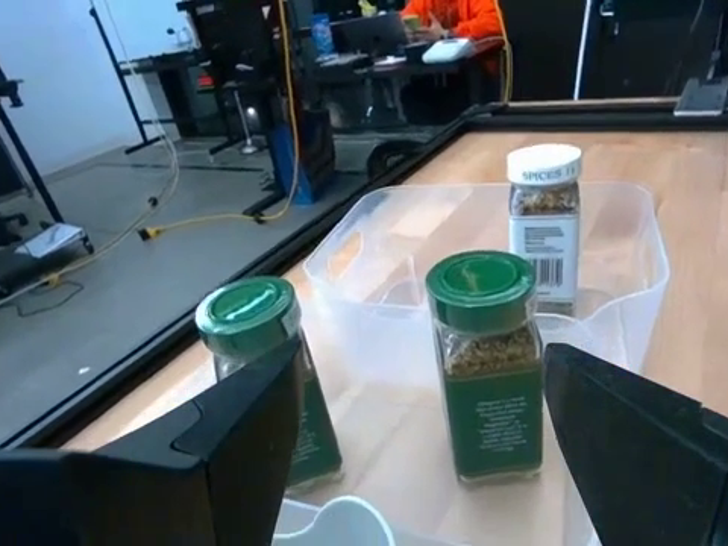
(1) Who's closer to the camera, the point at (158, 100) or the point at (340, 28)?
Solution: The point at (340, 28)
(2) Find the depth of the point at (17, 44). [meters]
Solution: 4.02 m
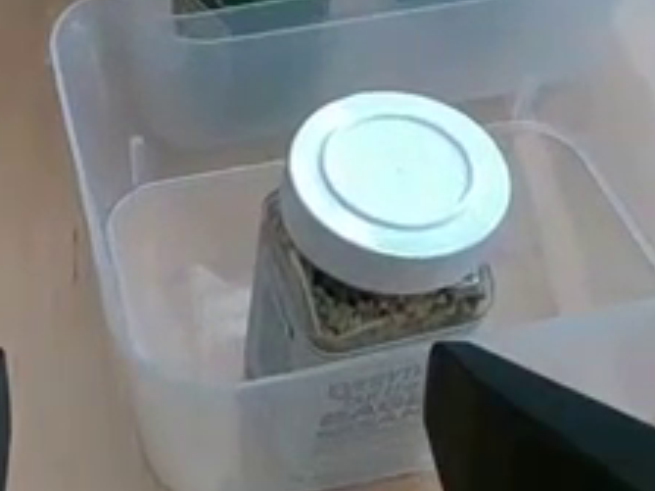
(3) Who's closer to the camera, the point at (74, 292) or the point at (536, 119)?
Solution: The point at (74, 292)
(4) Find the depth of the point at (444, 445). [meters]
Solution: 0.11 m
